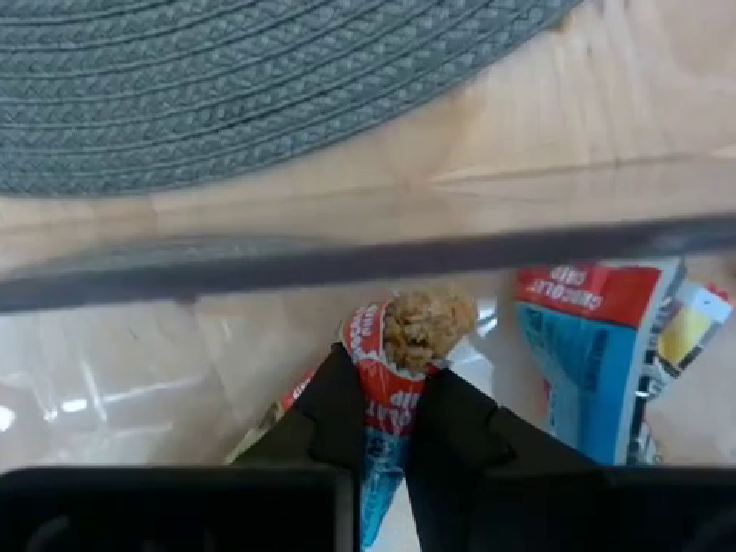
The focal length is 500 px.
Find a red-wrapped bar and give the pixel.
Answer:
(391, 376)

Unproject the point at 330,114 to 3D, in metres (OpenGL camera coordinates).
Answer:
(-0.007, 0.030, -0.092)

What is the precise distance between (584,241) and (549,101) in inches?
1.08

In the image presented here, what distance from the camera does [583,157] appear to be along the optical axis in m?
0.10

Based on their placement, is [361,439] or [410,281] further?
[410,281]

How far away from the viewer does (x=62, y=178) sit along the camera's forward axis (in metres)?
0.10

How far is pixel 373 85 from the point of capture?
3.57 inches

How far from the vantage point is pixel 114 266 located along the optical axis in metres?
0.10

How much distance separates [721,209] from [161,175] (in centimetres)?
10.8

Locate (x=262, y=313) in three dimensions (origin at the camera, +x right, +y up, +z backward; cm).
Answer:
(-2.4, -0.9, -11.1)

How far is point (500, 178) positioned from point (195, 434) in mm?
96

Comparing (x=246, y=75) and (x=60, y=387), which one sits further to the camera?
(x=60, y=387)

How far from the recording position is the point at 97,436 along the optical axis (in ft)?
0.41

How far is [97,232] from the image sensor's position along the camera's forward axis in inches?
3.92

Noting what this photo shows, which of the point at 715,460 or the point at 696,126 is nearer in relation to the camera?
the point at 696,126

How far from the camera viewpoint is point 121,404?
0.12m

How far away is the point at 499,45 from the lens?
90mm

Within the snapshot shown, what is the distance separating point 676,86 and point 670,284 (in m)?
0.04
